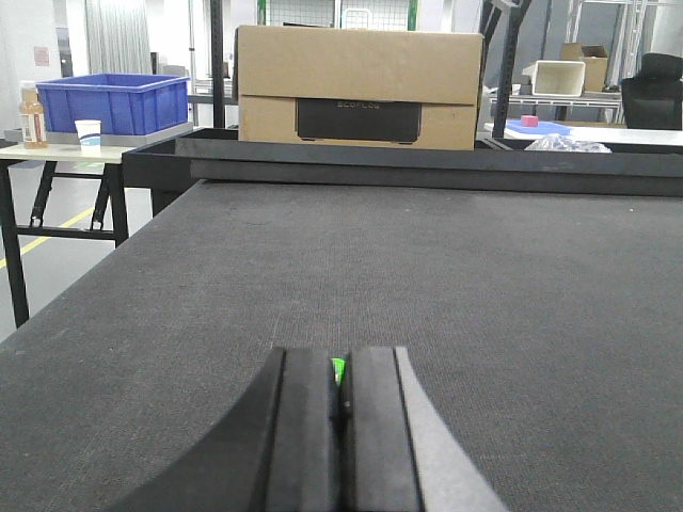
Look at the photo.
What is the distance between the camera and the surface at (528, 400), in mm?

383 mm

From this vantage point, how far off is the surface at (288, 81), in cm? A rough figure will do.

99 cm

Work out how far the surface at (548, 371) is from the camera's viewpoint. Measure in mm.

421 mm

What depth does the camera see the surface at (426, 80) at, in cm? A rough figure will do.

99 cm

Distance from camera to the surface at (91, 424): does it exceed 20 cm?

Yes

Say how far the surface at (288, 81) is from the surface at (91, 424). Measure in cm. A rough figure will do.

77 cm

